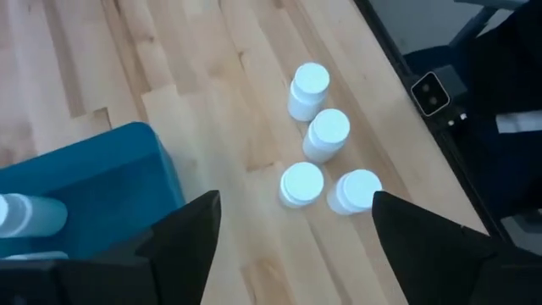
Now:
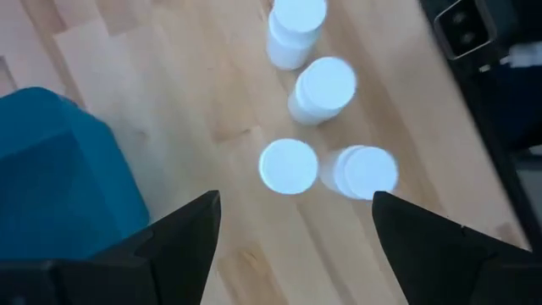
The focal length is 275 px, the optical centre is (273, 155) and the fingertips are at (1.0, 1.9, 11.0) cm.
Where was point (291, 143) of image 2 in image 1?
[305, 164]
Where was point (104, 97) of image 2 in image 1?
[170, 136]
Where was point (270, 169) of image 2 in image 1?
[289, 183]
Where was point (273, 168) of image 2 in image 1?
[291, 182]
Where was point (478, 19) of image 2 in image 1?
[439, 88]
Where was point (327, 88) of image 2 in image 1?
[330, 128]
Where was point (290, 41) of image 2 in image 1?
[305, 100]
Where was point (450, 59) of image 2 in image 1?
[425, 116]
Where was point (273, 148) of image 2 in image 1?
[292, 169]
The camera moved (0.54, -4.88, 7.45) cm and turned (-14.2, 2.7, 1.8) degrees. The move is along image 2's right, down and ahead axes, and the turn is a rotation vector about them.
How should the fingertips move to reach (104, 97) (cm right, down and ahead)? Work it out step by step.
In image 1: (170, 136)
Lens distortion: small
Without the rotation = (170, 136) rotated by (14.2, -2.7, -1.8) degrees = (148, 68)
Disparity in x = 148 - 104 = 44 px
Pixels from centre = 148 - 273 = -125 px
Depth = (focal length · move right - pixels from centre · move ahead) / disparity = (275 · 0.54 - (-125) · 7.45) / 44 = (148.5 - (-931.25)) / 44 = 1079.75 / 44 = 24.5 cm
Right of the camera = (x - centre x) · depth / focal length = (104 - 273) · 24.5 / 275 = -15.1 cm
Down from the camera = (y - centre y) · depth / focal length = (97 - 155) · 24.5 / 275 = -5.2 cm
Offset = (right, down, depth) - fingertips = (-15.1, -5.2, 24.5) - (1.0, 1.9, 11.0) = (-16.1, -7.1, 13.5) cm
Between the fingers? no
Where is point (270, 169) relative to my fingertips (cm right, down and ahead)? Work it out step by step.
In image 1: (289, 183)
Lens distortion: small
Without the rotation = (289, 183) rotated by (14.2, -2.7, -1.8) degrees = (276, 114)
Disparity in y = 114 - 169 = -55 px
Pixels from centre = 114 - 155 = -41 px
Depth = (focal length · move down - pixels from centre · move ahead) / disparity = (275 · (-4.88) - (-41) · 7.45) / (-55) = (-1342 - (-305.45)) / (-55) = -1036.55 / (-55) = 18.8 cm
Right of the camera = (x - centre x) · depth / focal length = (270 - 273) · 18.8 / 275 = -0.2 cm
Down from the camera = (y - centre y) · depth / focal length = (169 - 155) · 18.8 / 275 = 1.0 cm
Offset = (right, down, depth) - fingertips = (-0.2, 1.0, 18.8) - (1.0, 1.9, 11.0) = (-1.2, -0.9, 7.8) cm
Between the fingers? no
